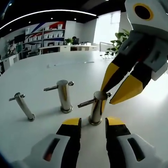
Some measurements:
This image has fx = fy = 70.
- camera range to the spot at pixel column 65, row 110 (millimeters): 143
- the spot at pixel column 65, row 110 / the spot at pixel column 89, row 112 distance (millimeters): 52
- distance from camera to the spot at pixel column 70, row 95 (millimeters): 192
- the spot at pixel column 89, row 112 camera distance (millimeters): 148
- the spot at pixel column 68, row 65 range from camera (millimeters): 389
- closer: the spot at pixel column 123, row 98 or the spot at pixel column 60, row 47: spot at pixel column 123, row 98
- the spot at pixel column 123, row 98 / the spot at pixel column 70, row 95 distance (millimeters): 139
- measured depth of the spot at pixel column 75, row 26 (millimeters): 4197
